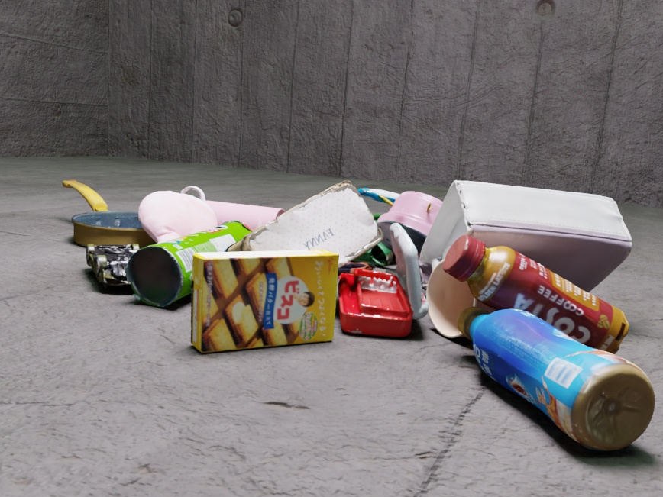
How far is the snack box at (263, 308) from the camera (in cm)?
65.4
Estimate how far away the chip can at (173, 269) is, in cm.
86.1
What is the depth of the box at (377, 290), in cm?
78.9
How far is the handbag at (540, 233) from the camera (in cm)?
81.7
